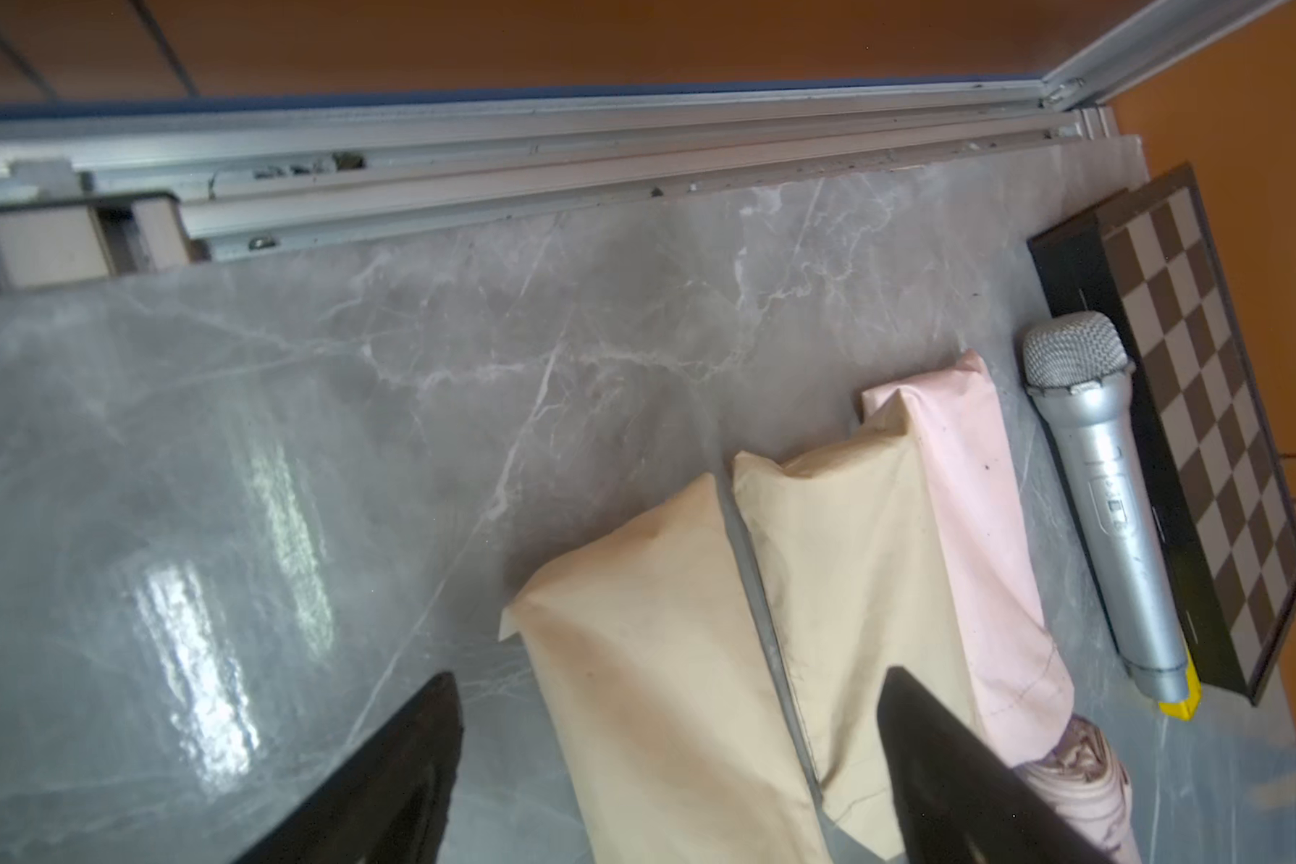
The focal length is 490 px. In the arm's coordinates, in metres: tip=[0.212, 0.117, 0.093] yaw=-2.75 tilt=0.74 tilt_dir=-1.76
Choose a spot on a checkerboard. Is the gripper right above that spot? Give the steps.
Checkerboard: pixel (1159, 256)
Spot straight below the gripper: (564, 605)
Error right in the picture ≈ 0.382 m
Error up in the picture ≈ 0.180 m
Picture right, in the arm's axes = (cos(yaw), sin(yaw)) = (cos(-2.75), sin(-2.75)) = (-0.924, -0.382)
Picture up, in the arm's axes = (-sin(yaw), cos(yaw)) = (0.382, -0.924)
Move = error right × picture right + error up × picture up = 0.382 × (-0.924, -0.382) + 0.180 × (0.382, -0.924) = (-0.284, -0.312) m
New position = tip + move = (0.212, 0.117) + (-0.284, -0.312) = (-0.072, -0.195) m
Length of the move = √((-0.284)² + (-0.312)²) = 0.422 m
Lined up (within 0.02 m)? 0.422 ≥ 0.02, so no
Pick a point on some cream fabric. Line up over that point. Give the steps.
Cream fabric: pixel (840, 518)
Spot straight below the gripper: (564, 605)
Error right in the picture ≈ 0.094 m
Error up in the picture ≈ 0.027 m
Picture right, in the arm's axes = (cos(yaw), sin(yaw)) = (cos(-2.75), sin(-2.75)) = (-0.924, -0.382)
Picture up, in the arm's axes = (-sin(yaw), cos(yaw)) = (0.382, -0.924)
Move = error right × picture right + error up × picture up = 0.094 × (-0.924, -0.382) + 0.027 × (0.382, -0.924) = (-0.077, -0.061) m
New position = tip + move = (0.212, 0.117) + (-0.077, -0.061) = (0.135, 0.056) m
Length of the move = √((-0.077)² + (-0.061)²) = 0.098 m
Lined up already (within 0.02 m)? 0.098 ≥ 0.02, so no
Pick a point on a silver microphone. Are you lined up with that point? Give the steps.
Silver microphone: pixel (1076, 361)
Spot straight below the gripper: (564, 605)
Error right in the picture ≈ 0.272 m
Error up in the picture ≈ 0.102 m
Picture right, in the arm's axes = (cos(yaw), sin(yaw)) = (cos(-2.75), sin(-2.75)) = (-0.924, -0.382)
Picture up, in the arm's axes = (-sin(yaw), cos(yaw)) = (0.382, -0.924)
Move = error right × picture right + error up × picture up = 0.272 × (-0.924, -0.382) + 0.102 × (0.382, -0.924) = (-0.212, -0.198) m
New position = tip + move = (0.212, 0.117) + (-0.212, -0.198) = (0.000, -0.081) m
Length of the move = √((-0.212)² + (-0.198)²) = 0.290 m
Lined up (within 0.02 m)? 0.290 ≥ 0.02, so no
